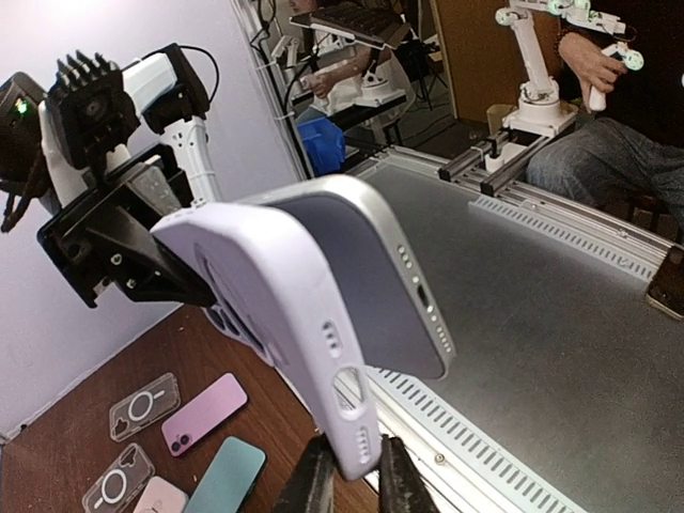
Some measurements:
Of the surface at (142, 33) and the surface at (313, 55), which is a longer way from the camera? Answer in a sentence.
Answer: The surface at (313, 55) sits farther back.
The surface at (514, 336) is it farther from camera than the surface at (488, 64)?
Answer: Nope.
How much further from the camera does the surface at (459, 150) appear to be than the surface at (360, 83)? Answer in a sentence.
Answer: The gap is 1194 millimeters.
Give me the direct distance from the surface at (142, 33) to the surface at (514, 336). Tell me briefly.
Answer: Straight line: 766 millimeters.
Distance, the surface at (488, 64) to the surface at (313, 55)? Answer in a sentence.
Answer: My estimate is 2283 millimeters.
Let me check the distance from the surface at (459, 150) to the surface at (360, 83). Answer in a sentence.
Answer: My estimate is 1413 millimeters.
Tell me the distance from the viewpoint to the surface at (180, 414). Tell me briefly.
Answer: 468 millimeters or so.
